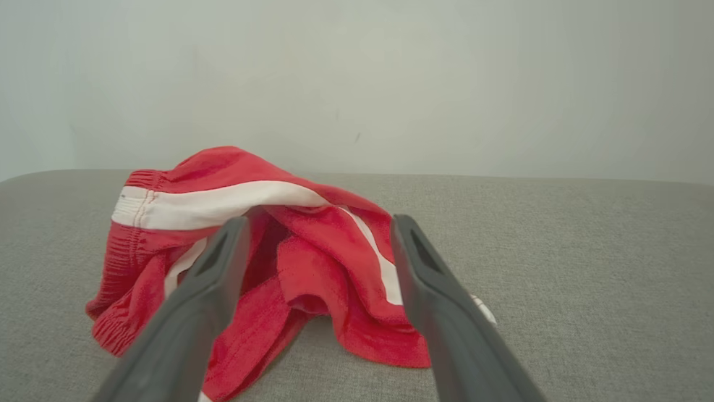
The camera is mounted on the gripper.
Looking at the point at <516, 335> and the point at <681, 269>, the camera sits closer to the point at <516, 335>.
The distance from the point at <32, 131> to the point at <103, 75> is 268 millimetres.
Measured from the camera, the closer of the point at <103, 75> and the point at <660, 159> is the point at <660, 159>.
